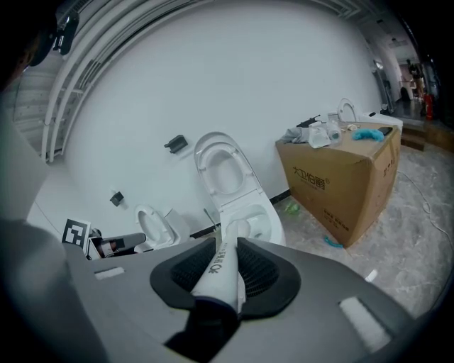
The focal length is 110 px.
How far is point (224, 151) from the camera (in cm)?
77.3
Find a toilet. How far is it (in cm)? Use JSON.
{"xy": [230, 181], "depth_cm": 82.2}
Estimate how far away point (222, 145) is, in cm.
70.7
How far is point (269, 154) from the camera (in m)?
0.986
